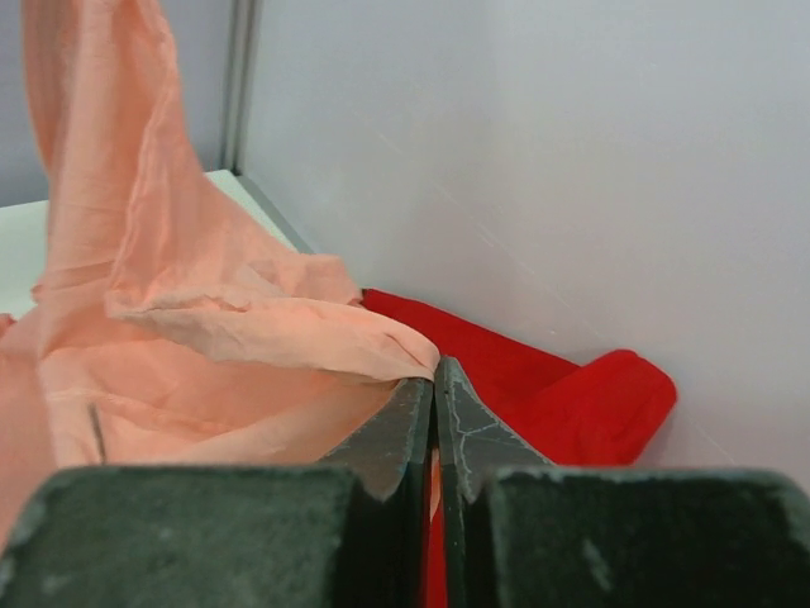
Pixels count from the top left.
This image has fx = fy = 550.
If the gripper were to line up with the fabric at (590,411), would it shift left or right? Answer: right
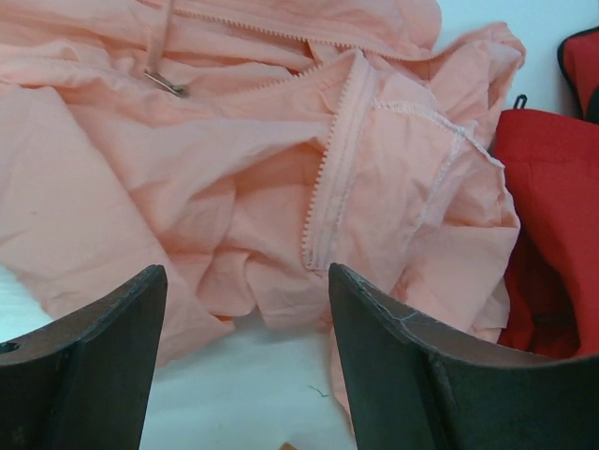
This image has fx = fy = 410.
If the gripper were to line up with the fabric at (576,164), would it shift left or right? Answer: right
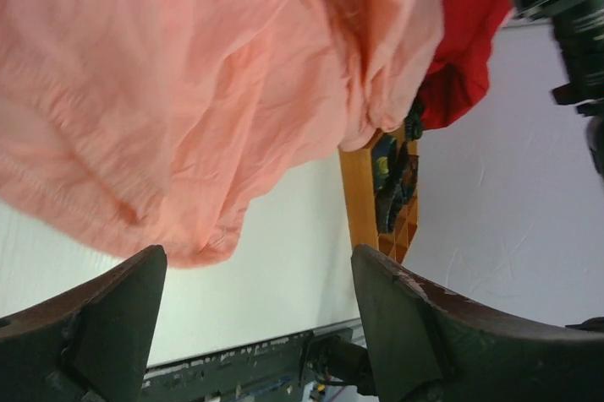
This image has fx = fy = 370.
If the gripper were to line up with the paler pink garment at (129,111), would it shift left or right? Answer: left
